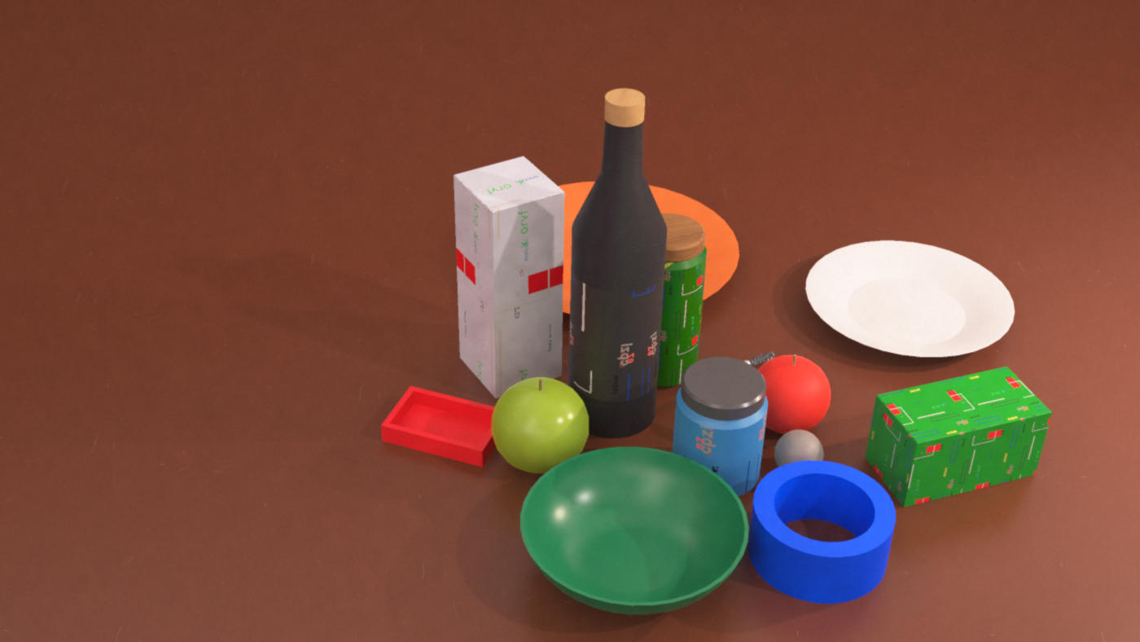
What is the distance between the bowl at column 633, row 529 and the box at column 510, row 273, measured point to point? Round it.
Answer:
approximately 24 centimetres
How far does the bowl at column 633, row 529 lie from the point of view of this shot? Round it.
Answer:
approximately 112 centimetres
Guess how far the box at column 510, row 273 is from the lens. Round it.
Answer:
approximately 119 centimetres
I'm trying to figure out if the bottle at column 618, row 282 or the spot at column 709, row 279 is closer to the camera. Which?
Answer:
the bottle at column 618, row 282
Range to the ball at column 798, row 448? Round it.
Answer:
approximately 116 centimetres
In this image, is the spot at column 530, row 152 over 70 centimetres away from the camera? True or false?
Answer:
true
